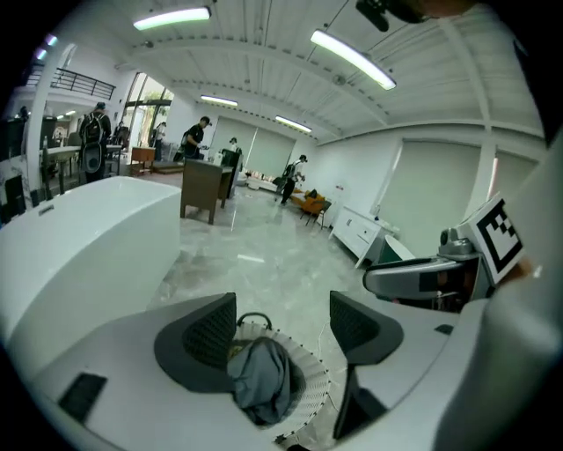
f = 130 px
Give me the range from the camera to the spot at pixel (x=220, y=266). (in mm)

~1067 mm

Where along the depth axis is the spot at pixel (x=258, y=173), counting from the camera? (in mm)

~5104 mm

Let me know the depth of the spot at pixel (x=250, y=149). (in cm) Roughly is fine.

~461 cm

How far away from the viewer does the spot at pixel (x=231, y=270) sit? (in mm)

~1076 mm

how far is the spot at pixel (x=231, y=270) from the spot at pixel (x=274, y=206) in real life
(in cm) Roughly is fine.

~268 cm

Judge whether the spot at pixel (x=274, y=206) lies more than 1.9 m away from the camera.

yes

